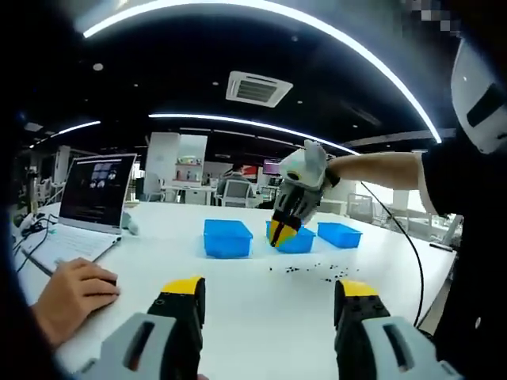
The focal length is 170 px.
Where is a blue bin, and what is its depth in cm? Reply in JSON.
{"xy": [227, 237], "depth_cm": 37.8}
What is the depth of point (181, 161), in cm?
364.6
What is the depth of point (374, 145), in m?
3.611
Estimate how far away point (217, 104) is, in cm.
287.4
